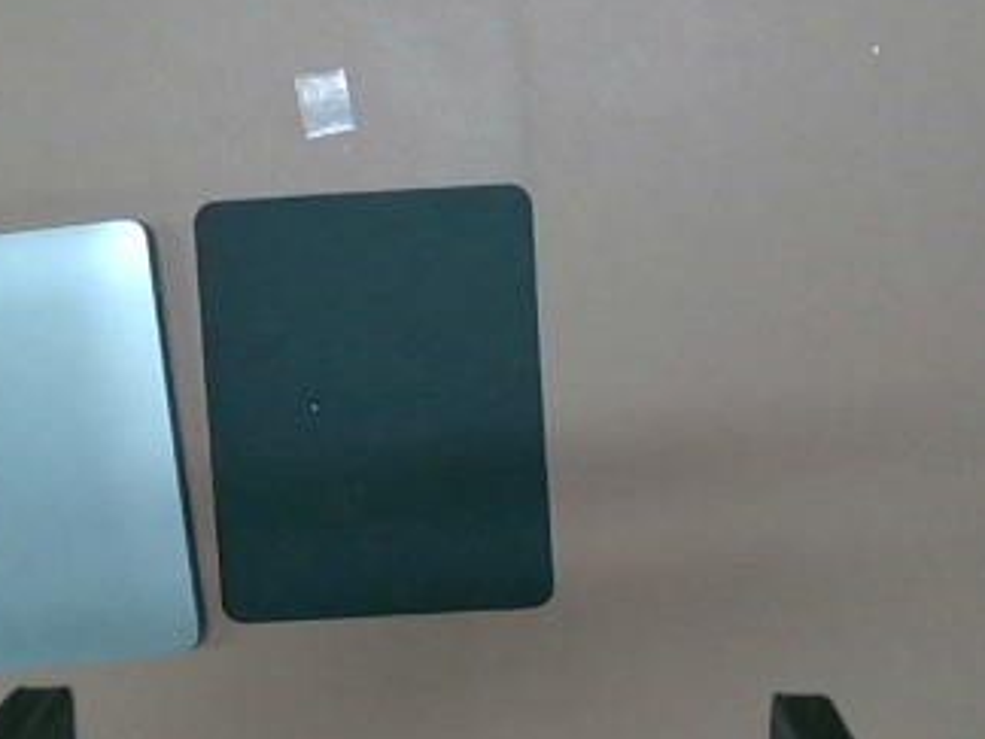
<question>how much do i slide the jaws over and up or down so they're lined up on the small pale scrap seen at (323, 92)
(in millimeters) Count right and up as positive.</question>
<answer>[-74, 114]</answer>
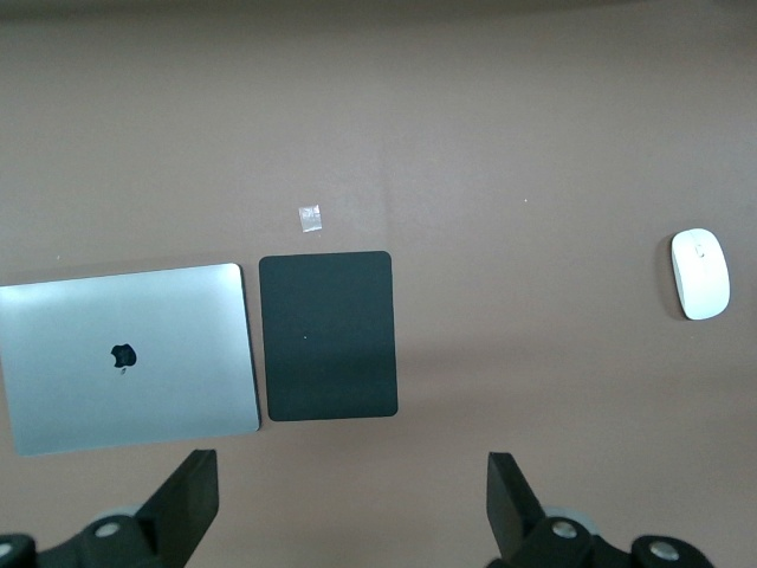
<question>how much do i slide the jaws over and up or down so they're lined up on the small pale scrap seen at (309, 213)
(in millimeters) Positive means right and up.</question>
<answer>[-79, 119]</answer>
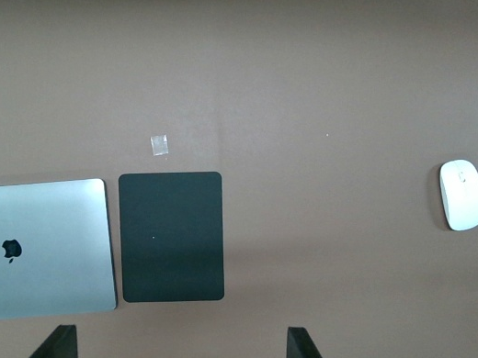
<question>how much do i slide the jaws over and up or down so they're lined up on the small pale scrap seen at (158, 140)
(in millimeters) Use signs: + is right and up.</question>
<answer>[-63, 120]</answer>
